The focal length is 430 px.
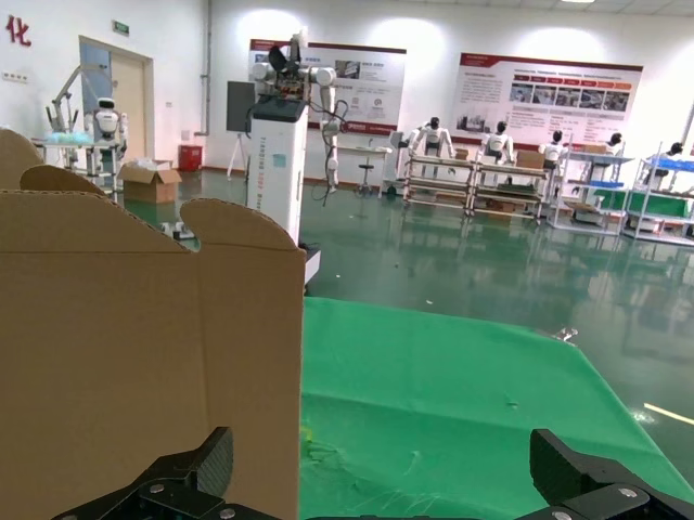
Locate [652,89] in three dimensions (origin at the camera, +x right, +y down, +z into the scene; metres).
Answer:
(4.077, -2.334, 5.652)

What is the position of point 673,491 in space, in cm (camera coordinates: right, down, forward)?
(33.2, 23.5, 43.1)

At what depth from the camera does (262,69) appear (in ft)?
8.123

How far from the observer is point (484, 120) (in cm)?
610.9

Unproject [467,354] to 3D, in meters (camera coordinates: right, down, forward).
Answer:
(0.186, 0.145, 0.666)

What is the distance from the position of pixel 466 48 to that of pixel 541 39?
39.33 inches

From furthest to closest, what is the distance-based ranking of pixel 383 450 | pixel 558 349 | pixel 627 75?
pixel 627 75 → pixel 558 349 → pixel 383 450

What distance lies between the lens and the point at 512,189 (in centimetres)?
565.6

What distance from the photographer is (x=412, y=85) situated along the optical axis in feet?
20.286

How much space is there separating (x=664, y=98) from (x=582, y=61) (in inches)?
46.41

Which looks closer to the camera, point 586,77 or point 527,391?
point 527,391

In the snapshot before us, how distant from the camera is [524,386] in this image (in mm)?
596

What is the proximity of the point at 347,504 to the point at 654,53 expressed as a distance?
7.245 m

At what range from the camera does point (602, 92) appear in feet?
18.922

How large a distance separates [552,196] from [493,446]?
5857 mm

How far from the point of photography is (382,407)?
0.517m

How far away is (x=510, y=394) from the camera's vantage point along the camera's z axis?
0.571 meters

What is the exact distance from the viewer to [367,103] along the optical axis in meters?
6.302

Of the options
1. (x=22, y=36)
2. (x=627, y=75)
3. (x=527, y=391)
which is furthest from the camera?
(x=627, y=75)

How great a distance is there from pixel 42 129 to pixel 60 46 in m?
1.115

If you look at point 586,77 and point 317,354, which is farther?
point 586,77

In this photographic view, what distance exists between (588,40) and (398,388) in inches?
268.03
